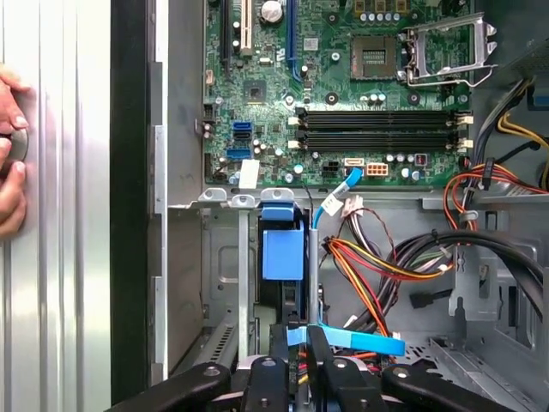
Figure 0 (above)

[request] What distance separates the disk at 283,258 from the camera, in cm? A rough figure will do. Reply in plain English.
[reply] Looks like 18 centimeters.
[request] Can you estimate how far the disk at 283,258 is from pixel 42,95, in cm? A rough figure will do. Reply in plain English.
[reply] It comes to 33 centimeters.
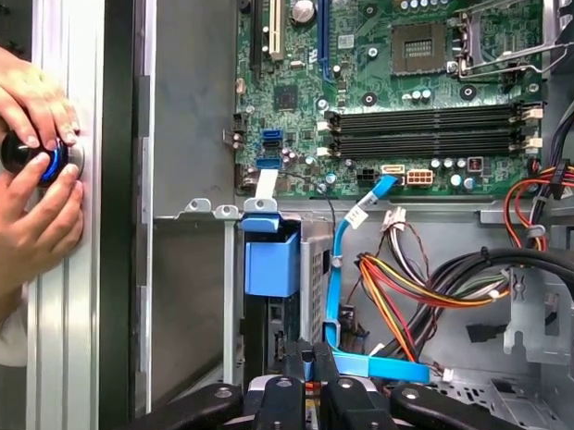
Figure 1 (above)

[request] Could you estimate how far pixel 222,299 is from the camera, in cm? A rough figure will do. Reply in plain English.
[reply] 32 centimeters.
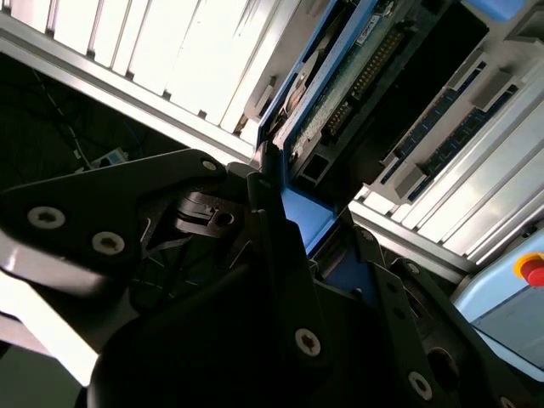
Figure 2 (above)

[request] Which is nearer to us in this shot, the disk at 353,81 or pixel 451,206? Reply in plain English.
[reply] The disk at 353,81 is nearer.
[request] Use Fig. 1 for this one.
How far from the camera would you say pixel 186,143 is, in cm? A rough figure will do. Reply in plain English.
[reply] Pixel 186,143 sits about 27 centimeters away.
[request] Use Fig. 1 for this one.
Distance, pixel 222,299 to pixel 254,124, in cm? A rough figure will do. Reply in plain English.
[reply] The distance is about 16 centimeters.
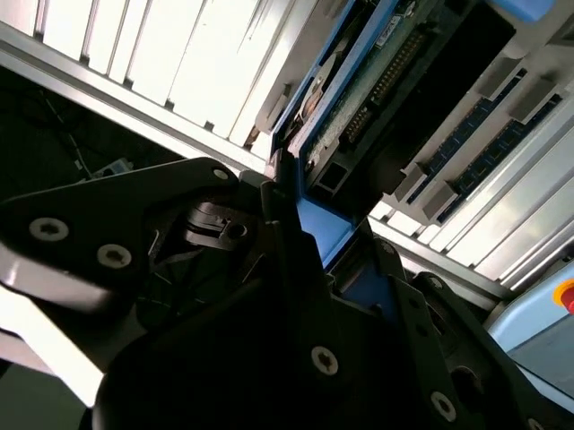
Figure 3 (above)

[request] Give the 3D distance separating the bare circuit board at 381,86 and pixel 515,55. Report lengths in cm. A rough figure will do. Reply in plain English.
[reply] Just about 24 centimeters.
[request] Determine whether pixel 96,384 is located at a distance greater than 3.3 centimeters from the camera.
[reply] Yes.
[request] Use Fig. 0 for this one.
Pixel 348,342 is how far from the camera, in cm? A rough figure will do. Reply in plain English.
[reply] It's 22 centimeters away.
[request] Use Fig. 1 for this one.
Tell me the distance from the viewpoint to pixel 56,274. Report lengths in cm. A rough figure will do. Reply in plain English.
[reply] I'd say 41 centimeters.
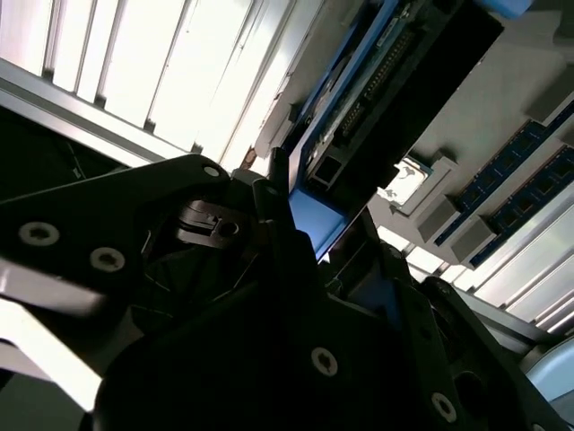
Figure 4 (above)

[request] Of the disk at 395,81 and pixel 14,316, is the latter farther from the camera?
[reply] No.
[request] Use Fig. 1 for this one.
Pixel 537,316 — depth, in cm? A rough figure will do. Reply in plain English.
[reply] Approximately 23 centimeters.
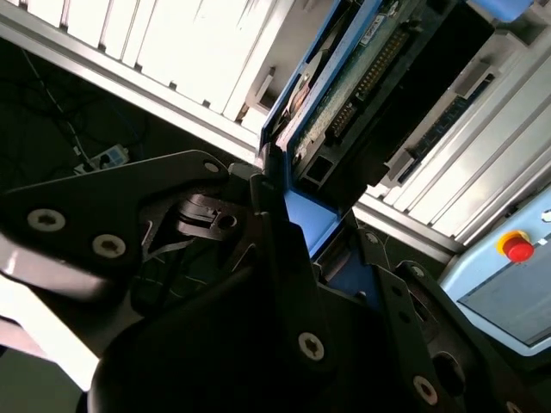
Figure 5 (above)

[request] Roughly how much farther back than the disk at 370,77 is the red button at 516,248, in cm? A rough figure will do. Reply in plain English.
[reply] I'd say 27 centimeters.
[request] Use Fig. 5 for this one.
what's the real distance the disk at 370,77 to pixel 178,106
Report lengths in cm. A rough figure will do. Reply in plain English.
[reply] ~30 centimeters
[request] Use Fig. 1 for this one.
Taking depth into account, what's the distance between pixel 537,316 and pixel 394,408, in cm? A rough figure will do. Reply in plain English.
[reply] They're about 18 centimeters apart.
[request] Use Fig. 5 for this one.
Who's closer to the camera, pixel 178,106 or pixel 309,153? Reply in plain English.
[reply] Going with pixel 309,153.
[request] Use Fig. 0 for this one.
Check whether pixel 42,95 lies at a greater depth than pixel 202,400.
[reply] Yes.
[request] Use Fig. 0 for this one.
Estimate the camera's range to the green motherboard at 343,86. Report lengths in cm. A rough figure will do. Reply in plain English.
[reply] About 31 centimeters from the camera.
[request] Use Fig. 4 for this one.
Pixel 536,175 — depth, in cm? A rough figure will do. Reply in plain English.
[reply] Depth: 26 centimeters.
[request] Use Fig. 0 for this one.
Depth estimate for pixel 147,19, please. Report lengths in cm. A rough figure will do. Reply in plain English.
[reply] Roughly 16 centimeters from the viewpoint.
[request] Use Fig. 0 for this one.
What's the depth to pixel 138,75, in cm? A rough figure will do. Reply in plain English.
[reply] It's roughly 16 centimeters from the lens.
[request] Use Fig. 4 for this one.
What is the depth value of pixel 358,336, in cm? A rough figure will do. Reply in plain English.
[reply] About 8 centimeters.
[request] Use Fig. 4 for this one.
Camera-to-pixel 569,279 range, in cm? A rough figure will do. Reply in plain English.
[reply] I'd estimate 32 centimeters.
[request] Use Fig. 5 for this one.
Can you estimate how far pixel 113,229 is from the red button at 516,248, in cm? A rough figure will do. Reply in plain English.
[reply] Just about 45 centimeters.
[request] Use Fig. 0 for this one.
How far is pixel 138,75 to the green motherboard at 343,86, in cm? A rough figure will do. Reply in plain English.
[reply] Roughly 20 centimeters in a straight line.
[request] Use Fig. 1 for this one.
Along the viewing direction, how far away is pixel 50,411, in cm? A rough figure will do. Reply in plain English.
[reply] Depth: 41 centimeters.
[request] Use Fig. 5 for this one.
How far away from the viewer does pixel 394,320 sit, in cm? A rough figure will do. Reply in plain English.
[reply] Approximately 9 centimeters.
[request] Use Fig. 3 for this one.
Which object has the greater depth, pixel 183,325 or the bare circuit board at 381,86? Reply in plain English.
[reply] The bare circuit board at 381,86, by depth.
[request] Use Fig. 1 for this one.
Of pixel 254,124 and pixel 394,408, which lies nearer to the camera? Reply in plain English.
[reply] Pixel 394,408, it seems.
